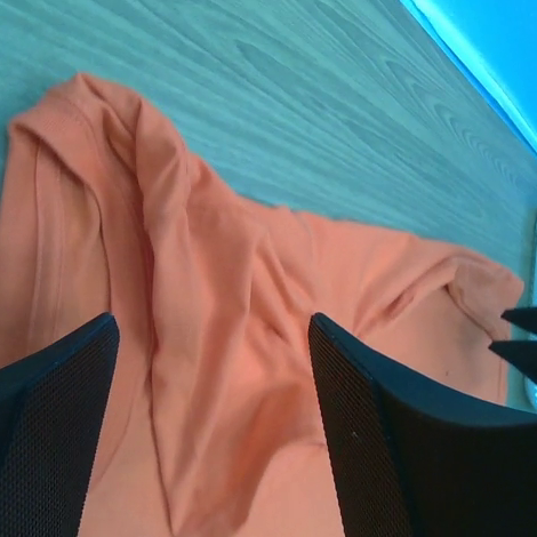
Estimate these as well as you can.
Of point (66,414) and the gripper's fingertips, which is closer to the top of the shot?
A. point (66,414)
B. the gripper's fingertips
B
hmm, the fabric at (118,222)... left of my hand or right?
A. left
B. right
A
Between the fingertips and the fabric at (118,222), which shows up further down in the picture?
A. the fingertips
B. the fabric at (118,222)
A
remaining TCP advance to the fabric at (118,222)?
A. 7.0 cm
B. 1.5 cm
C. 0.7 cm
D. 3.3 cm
A
